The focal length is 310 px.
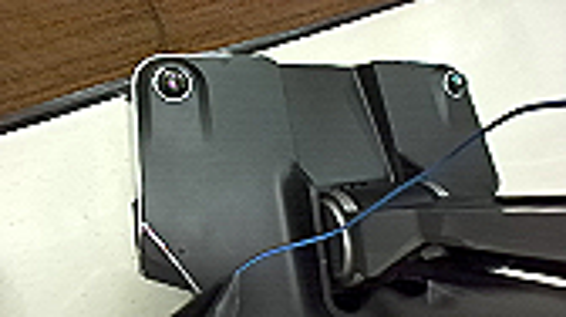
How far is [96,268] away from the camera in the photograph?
0.622 metres

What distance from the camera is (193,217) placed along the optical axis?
0.412 m

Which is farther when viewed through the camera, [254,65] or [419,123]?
[419,123]

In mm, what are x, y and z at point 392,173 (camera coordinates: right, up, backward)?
(199, -27, -555)

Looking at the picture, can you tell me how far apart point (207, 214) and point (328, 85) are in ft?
1.080

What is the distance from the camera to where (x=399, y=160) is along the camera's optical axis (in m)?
0.545

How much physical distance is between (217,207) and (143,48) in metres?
0.488

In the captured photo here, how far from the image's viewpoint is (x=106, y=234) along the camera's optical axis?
63.5 cm

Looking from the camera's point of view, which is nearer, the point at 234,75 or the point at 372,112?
the point at 234,75

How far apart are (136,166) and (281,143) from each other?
0.206m

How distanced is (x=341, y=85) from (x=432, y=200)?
0.931 ft

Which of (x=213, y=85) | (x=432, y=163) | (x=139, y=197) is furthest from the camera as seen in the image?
(x=432, y=163)

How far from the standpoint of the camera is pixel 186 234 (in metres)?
0.405

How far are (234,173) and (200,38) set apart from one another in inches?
18.16

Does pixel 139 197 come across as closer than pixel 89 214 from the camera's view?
Yes

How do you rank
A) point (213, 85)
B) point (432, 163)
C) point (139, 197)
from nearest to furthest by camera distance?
point (139, 197)
point (213, 85)
point (432, 163)

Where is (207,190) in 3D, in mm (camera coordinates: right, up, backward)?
(-105, -44, -425)

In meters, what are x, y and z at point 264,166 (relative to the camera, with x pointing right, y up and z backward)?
(-0.027, -0.012, -0.453)

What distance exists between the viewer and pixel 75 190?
632 millimetres

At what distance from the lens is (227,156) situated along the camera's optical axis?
17.49 inches

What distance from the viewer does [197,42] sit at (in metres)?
0.748

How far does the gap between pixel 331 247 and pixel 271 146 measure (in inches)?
6.77

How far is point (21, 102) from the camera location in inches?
24.98
